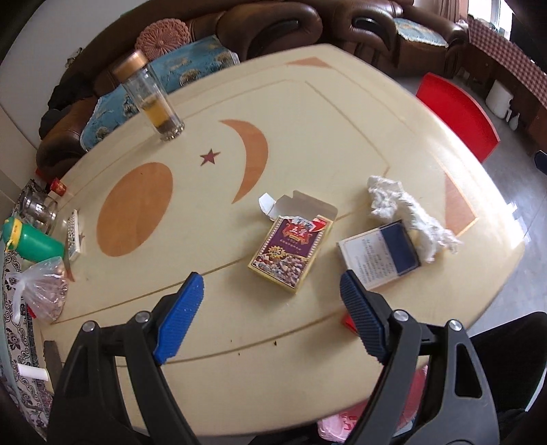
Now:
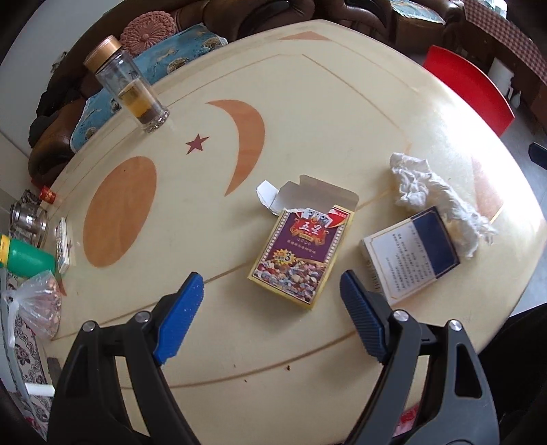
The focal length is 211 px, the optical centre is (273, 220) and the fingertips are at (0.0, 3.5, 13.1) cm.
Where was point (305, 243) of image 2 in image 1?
[293, 242]
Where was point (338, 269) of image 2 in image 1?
[319, 264]
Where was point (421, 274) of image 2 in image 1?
[384, 272]
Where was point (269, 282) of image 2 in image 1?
[264, 270]
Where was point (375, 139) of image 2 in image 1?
[358, 163]
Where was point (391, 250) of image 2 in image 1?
[360, 251]
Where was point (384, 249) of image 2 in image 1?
[355, 250]
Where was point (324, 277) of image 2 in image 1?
[306, 268]
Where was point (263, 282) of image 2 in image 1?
[259, 270]
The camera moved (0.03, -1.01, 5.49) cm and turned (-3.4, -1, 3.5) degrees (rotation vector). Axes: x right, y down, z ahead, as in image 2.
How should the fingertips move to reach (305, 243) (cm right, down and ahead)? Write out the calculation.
In image 1: (293, 242)
Lens distortion: small
Corrected for the turn = (293, 242) rotated by (3.4, 1, -3.5) degrees = (298, 228)
Shift in y = 228 - 243 = -15 px
Pixels from centre = 228 - 220 = 8 px
Depth = (focal length * move down - pixels from centre * move ahead) / shift = (211 * (-1.01) - 8 * 5.49) / (-15) = (-213.11 - 43.92) / (-15) = -257.03 / (-15) = 17.1 cm
Right of the camera = (x - centre x) * depth / focal length = (305 - 273) * 17.1 / 211 = 2.6 cm
Down from the camera = (y - centre y) * depth / focal length = (243 - 220) * 17.1 / 211 = 1.9 cm
Offset = (right, down, depth) - fingertips = (2.6, 1.9, 17.1) - (0.0, 3.5, 13.1) = (2.6, -1.6, 4.0) cm
Between the fingers? no
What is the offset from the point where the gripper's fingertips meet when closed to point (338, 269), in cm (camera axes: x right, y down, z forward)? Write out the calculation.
In image 1: (319, 264)
Lens distortion: small
Corrected for the turn = (319, 264) rotated by (3.4, 1, -3.5) degrees = (325, 248)
Shift in y = 248 - 269 = -21 px
Pixels from centre = 248 - 220 = 28 px
Depth = (focal length * move down - pixels from centre * move ahead) / shift = (211 * (-1.01) - 28 * 5.49) / (-21) = (-213.11 - 153.72) / (-21) = -366.83 / (-21) = 17.5 cm
Right of the camera ~ 5.7 cm
Down from the camera ~ 4.3 cm
Offset = (right, down, depth) - fingertips = (5.7, 4.3, 17.5) - (0.0, 3.5, 13.1) = (5.7, 0.8, 4.4) cm
Between the fingers? no
